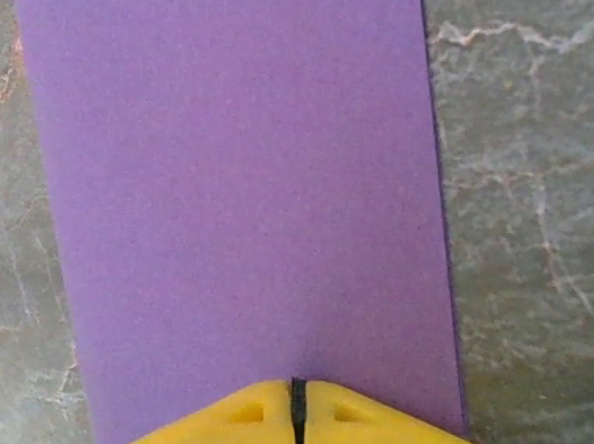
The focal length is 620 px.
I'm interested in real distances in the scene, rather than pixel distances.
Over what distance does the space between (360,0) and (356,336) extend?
0.145 feet

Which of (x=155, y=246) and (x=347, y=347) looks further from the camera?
(x=155, y=246)

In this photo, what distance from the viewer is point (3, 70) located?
146mm

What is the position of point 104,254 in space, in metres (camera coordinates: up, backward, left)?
(-0.007, -0.130, 0.040)

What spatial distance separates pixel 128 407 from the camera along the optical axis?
0.138m

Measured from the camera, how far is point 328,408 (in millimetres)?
82

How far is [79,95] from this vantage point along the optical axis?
123mm

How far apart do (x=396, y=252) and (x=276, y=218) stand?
0.82 inches

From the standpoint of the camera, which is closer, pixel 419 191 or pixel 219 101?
pixel 419 191

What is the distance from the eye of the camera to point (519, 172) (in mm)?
64

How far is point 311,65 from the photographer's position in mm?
80

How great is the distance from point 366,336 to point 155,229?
0.048 m

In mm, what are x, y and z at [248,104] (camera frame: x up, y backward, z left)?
(17, -89, 7)

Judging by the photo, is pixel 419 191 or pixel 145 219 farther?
pixel 145 219

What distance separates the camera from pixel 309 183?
0.084m

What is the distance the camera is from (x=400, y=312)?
7.9 cm

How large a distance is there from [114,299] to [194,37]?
6.3 centimetres

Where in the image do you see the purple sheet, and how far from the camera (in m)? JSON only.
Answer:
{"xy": [238, 125], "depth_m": 0.092}
